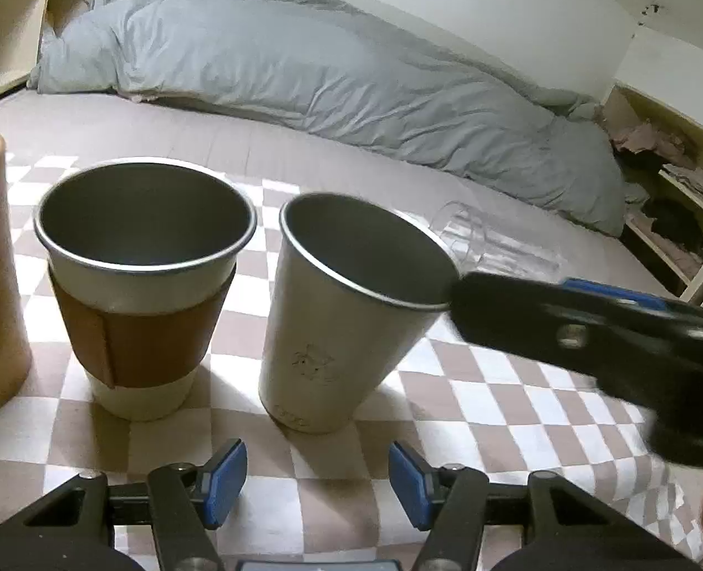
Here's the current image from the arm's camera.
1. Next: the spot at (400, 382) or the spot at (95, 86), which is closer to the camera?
the spot at (400, 382)
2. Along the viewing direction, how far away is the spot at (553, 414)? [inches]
around 11.8 inches
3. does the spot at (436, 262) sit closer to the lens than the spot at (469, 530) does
no
